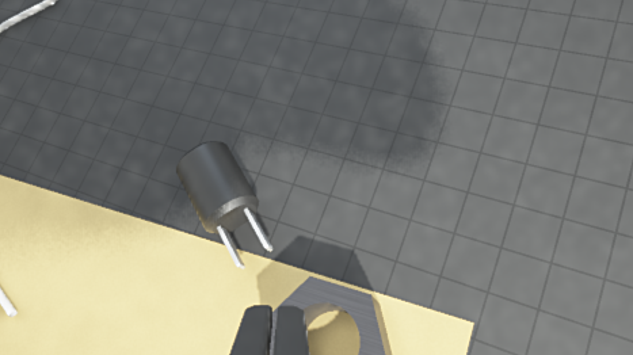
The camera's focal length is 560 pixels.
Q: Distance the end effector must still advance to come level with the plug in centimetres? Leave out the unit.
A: 11
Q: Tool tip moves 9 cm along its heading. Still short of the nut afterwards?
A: No
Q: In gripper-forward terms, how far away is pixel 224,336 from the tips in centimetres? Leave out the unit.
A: 9
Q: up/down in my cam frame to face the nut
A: down
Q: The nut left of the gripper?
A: No
